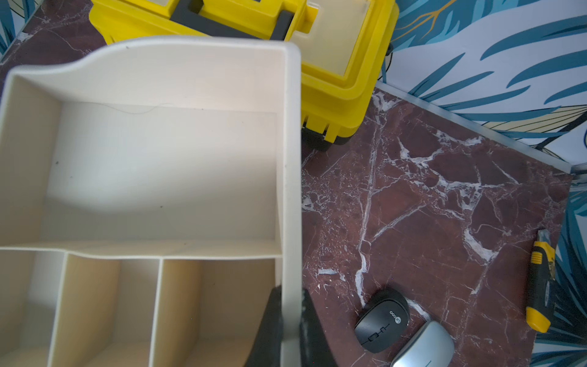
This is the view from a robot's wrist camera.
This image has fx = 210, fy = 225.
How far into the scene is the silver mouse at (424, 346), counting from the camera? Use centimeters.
About 33.0 cm.

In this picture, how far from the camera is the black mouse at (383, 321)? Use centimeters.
About 32.8 cm.

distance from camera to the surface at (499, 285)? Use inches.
About 14.3 in.

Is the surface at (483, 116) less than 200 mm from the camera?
No.

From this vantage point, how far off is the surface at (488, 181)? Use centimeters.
About 39.1 cm.

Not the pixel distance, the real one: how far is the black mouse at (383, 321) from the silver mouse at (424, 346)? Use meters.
About 0.078 m.

